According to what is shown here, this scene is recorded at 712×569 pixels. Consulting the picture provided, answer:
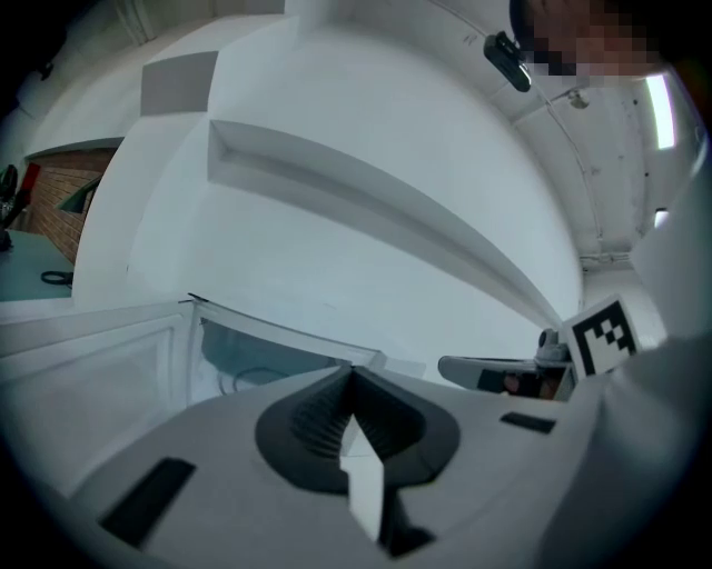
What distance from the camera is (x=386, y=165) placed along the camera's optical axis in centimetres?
44.8

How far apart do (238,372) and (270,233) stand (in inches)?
16.91

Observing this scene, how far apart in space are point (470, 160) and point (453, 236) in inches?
13.99

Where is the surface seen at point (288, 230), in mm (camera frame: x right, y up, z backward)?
(-224, 181, -530)

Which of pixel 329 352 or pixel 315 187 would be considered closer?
pixel 329 352

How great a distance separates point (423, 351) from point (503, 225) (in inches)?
27.76

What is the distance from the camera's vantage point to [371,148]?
0.432m

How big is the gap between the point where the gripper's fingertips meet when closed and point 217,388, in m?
0.399

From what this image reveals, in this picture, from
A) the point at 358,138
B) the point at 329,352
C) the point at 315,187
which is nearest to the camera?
the point at 329,352

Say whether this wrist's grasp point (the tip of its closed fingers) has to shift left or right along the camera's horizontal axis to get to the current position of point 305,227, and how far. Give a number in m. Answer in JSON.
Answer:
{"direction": "left", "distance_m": 0.178}

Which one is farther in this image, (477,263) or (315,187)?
(477,263)

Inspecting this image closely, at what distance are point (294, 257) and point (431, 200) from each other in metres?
0.504

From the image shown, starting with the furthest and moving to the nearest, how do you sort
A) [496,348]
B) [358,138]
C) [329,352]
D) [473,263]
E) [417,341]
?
[496,348] → [473,263] → [417,341] → [358,138] → [329,352]

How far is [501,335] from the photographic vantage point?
0.890m

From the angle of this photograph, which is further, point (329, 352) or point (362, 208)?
point (362, 208)

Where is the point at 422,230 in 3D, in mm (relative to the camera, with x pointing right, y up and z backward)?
(293, 234, -685)

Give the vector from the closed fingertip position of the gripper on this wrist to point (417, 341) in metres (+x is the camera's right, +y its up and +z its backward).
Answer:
(0.262, -0.196, -0.566)

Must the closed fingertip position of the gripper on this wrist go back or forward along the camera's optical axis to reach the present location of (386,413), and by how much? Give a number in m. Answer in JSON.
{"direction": "back", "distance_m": 0.039}

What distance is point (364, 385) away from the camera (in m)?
0.091

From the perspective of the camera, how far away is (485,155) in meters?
0.588

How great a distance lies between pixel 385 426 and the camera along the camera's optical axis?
0.071 m

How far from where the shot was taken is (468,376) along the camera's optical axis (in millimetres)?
127

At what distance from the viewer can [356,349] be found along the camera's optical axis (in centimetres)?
29.6

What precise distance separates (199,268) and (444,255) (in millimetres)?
981

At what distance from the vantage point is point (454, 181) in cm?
51.9

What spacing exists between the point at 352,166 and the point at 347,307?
1.553 ft

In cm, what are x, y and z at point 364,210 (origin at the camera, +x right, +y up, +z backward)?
(3.5, 28.0, -60.7)
